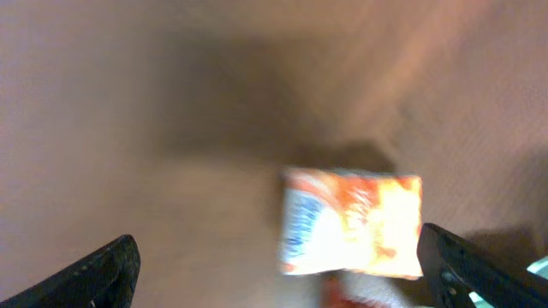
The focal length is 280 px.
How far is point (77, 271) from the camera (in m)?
0.072
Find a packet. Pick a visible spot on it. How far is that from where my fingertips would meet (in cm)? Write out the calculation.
Where the fingertips would meet: at (270, 254), depth ≈ 9.5 cm
Packet: at (353, 209), depth ≈ 14.1 cm
Ahead = object depth - fingertip depth = 14.1 - 9.5 = 4.6 cm
Right of the fingertips ≈ 4.2 cm
Down from the fingertips ≈ -0.6 cm
Distance = √(ahead² + right² + down²) = √(4.6² + 4.2² + (-0.6)²) = 6.3 cm
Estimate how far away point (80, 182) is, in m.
0.183
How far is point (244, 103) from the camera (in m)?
0.180
